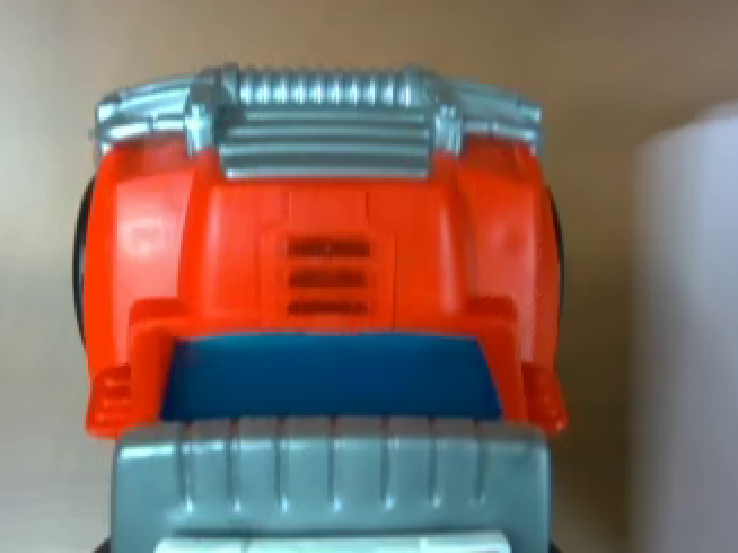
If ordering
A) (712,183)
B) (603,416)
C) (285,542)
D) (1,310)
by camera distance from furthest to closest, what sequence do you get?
(603,416) > (1,310) > (712,183) > (285,542)

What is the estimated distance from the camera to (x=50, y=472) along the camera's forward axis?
0.858 ft

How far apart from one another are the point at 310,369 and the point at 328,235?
0.01 metres

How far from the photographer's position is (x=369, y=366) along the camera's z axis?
7.7cm

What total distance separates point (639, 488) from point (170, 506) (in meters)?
0.25

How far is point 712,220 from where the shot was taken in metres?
0.23

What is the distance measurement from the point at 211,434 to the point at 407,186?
0.04 metres

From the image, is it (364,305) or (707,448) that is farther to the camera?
(707,448)

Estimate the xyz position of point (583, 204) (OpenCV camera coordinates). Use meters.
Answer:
(0.075, -0.025, 0.263)

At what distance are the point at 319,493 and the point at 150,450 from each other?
0.053 ft

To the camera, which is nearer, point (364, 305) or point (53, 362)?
point (364, 305)

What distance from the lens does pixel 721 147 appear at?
22.2 cm

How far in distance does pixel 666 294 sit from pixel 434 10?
126mm

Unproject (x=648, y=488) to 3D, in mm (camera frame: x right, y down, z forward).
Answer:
(104, 79, 273)

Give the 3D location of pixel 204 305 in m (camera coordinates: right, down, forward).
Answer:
(-0.018, 0.003, 0.080)

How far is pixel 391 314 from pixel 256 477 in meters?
0.02

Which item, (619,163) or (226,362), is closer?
(226,362)

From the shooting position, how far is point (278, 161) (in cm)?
8.3

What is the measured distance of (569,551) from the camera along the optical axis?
288 millimetres

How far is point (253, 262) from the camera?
8.1 cm

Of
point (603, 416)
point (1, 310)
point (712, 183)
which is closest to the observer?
point (712, 183)

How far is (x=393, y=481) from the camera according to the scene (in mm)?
68

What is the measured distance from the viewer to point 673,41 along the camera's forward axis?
0.26 m
